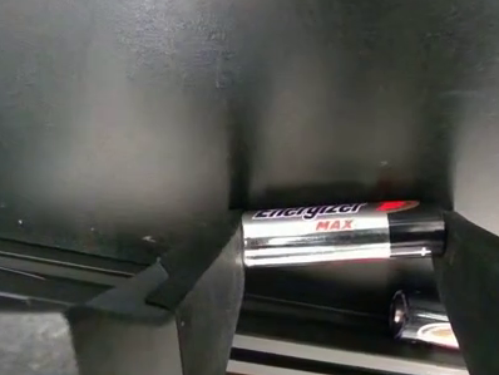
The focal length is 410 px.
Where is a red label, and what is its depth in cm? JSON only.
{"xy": [327, 225], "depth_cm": 10.4}
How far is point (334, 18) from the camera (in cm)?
8.4
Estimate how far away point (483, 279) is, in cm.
7.7
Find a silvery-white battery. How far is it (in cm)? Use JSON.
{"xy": [294, 236], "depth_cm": 10.4}
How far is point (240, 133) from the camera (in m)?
0.099
